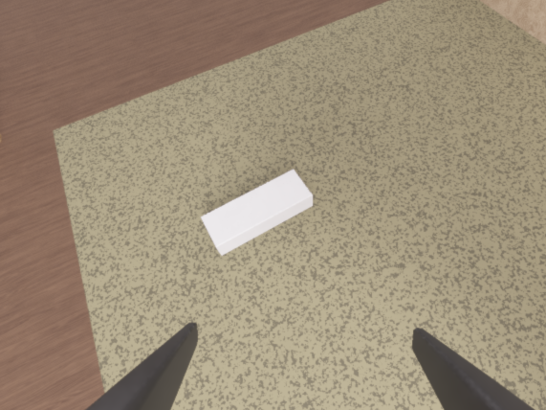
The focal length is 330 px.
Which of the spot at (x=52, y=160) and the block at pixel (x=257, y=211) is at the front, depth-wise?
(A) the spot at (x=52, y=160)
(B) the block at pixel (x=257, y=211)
(B) the block at pixel (x=257, y=211)
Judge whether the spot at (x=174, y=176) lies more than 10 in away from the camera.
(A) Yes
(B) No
(A) Yes
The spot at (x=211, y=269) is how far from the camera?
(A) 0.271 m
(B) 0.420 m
(B) 0.420 m
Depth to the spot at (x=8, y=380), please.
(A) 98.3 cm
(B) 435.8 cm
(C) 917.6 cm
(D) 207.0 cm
(A) 98.3 cm
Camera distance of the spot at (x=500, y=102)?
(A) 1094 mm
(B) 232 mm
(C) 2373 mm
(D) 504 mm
(D) 504 mm
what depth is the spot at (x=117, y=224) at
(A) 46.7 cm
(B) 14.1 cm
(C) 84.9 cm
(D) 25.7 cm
(A) 46.7 cm
